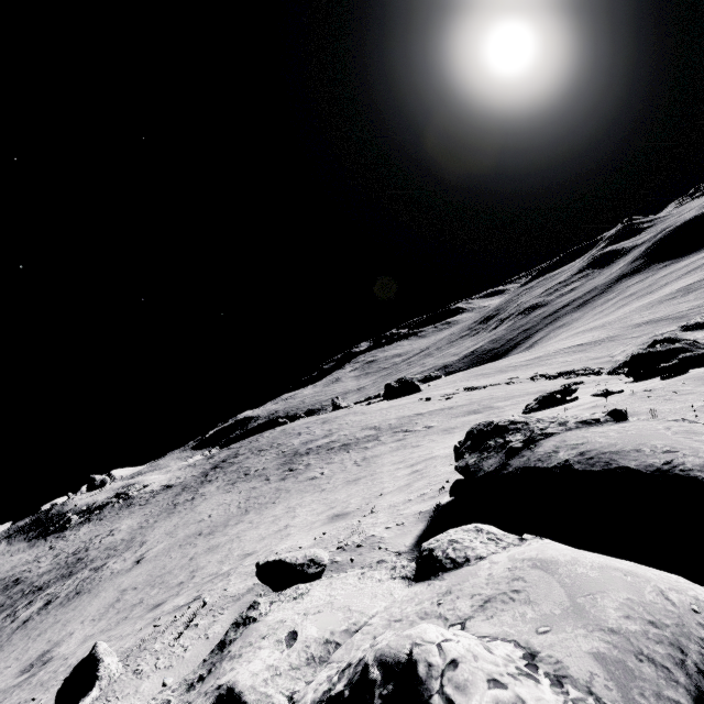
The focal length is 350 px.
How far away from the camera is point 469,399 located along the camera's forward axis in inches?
976

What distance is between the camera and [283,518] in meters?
10.4

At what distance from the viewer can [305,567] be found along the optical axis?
2578 mm

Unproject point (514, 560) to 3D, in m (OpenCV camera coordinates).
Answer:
(0.64, 0.82, 1.38)

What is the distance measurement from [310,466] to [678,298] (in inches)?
2683

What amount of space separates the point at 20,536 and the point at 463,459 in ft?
232

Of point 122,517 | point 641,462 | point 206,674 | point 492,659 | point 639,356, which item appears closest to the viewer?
point 492,659

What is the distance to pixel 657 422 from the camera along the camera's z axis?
2.61 m

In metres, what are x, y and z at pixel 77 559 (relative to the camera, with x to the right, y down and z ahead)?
(-20.53, 15.51, 26.33)

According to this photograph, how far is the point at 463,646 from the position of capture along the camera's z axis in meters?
0.89

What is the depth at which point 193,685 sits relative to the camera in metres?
1.14

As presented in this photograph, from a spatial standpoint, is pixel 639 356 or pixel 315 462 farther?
pixel 315 462

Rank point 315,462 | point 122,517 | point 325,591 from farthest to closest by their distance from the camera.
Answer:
point 122,517
point 315,462
point 325,591

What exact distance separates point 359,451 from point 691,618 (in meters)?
18.0

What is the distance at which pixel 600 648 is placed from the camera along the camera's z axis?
0.90m

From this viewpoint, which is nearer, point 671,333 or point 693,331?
point 671,333

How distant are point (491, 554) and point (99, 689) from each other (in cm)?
351

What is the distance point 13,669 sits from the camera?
27.5 feet

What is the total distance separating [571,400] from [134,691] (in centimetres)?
1176

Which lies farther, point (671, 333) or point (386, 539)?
point (671, 333)

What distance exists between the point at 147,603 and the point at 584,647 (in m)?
10.5

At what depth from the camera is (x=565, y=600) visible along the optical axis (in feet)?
3.58

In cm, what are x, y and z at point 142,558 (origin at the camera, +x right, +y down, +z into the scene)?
(-925, 910, 1554)
